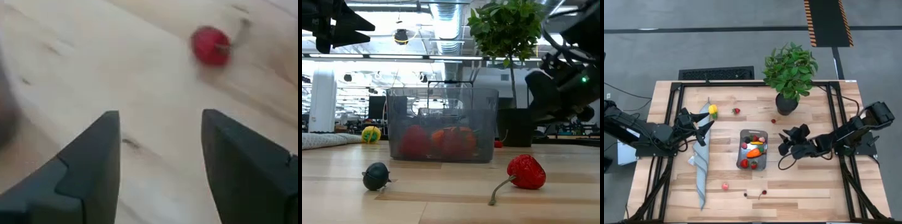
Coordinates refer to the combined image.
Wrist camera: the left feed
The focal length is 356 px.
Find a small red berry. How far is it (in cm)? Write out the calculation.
Pixel: (210, 45)
Edge pixels: (210, 26), (210, 66)
Apparent size = 66 − 26 = 40 px
Physical size ≈ 2.2 cm
Depth = focal length × physical size ÷ apparent size = 356 × 2.2 ÷ 40 = 19.6 cm
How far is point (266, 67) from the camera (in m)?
0.19
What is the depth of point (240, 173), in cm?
7.8
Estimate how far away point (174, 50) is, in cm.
20.9
